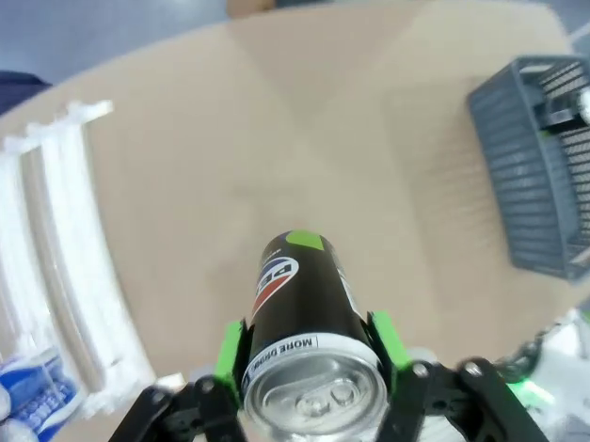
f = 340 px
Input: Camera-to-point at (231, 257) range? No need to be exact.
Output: 397 mm
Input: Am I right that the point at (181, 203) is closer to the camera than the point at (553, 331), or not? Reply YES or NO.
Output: YES
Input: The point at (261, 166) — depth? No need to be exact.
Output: 405 mm
